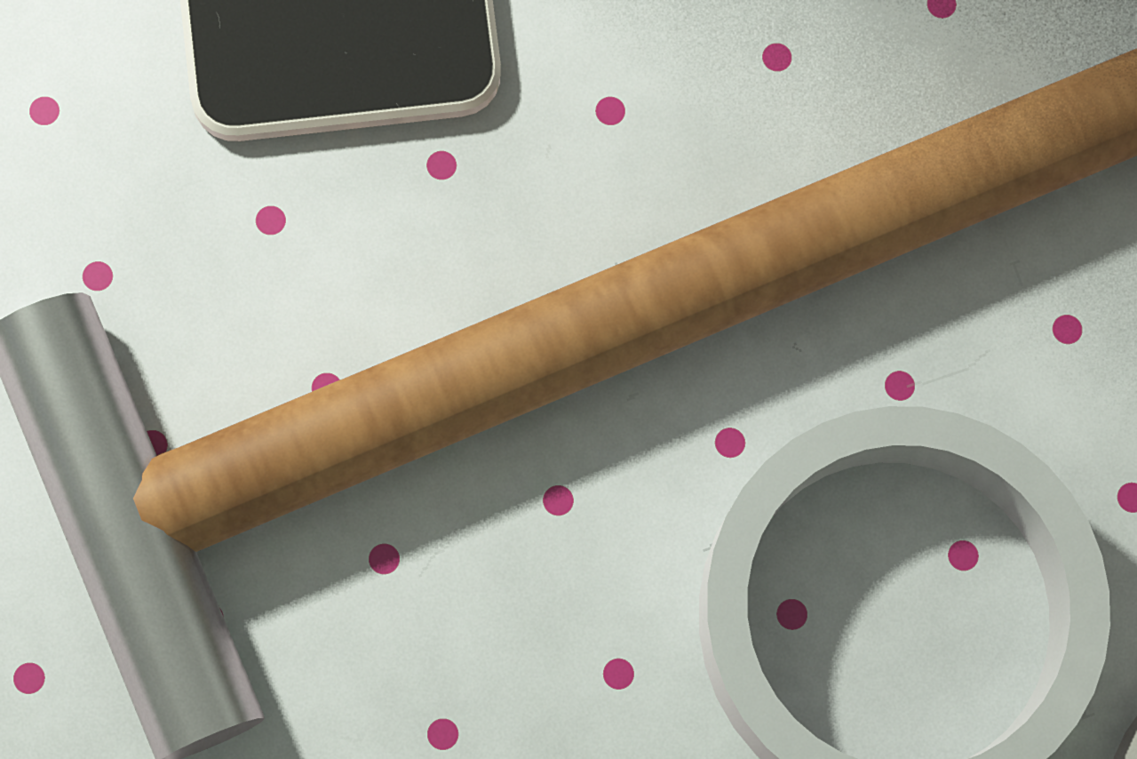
How far does the camera sit from pixel <745, 720> in meters?
0.657

Is the gap between the camera and pixel <448, 415> smaller than 0.4 metres?
no

Between pixel <745, 720> and pixel <448, 415>, how far is it in meters?
0.100

Next, the distance between pixel <263, 570> and pixel <115, 162>. Use meters.
0.109

Compute the depth of pixel <263, 570> in camera coordinates. Use meters.
0.684

how far pixel <298, 42> from pixel <371, 394>
Use meters.
0.095

